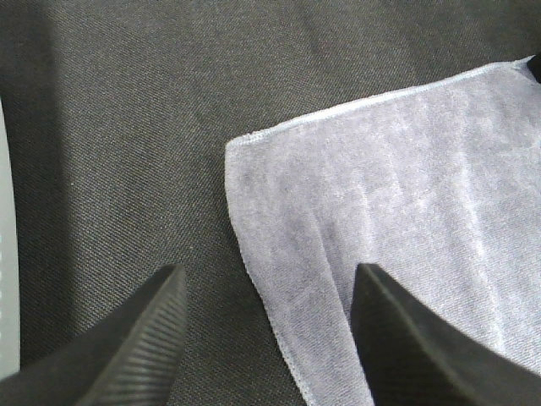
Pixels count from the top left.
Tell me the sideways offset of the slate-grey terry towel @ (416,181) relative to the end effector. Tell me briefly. About 103 mm right, I think.
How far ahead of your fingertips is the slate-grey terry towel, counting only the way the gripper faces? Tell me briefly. About 165 mm, forward only.
